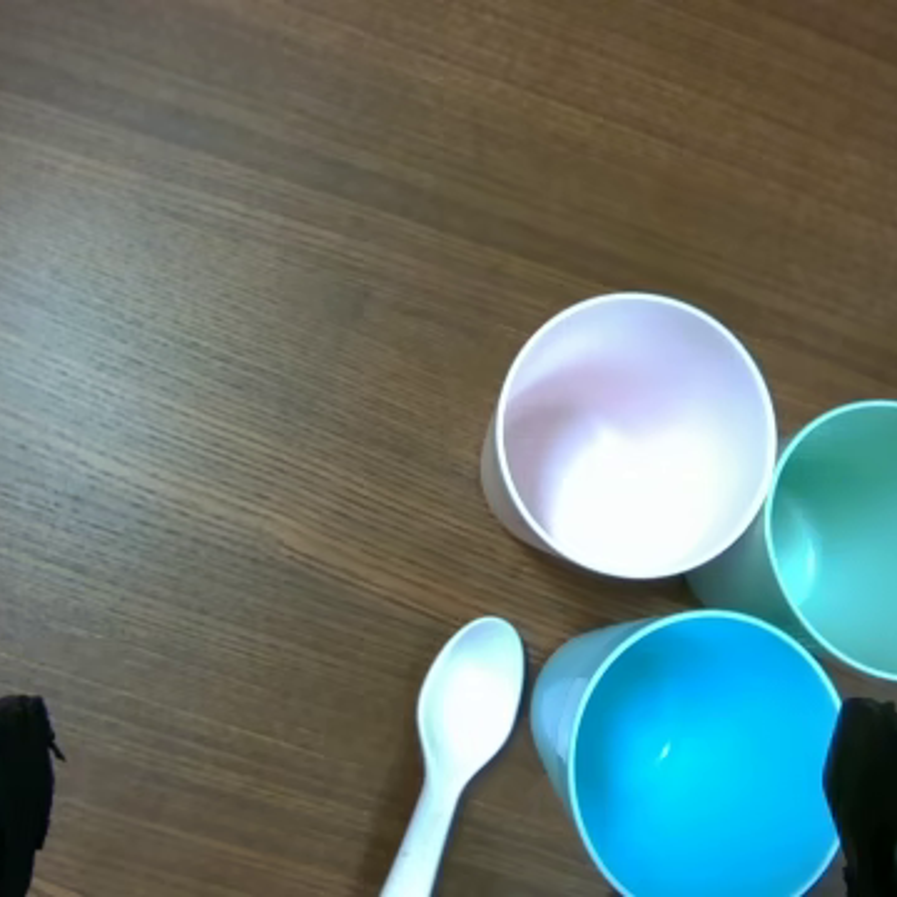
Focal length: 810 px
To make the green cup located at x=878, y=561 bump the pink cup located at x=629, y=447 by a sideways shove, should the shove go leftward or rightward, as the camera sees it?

Leftward

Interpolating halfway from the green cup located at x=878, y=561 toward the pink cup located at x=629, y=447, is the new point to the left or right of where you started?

Left

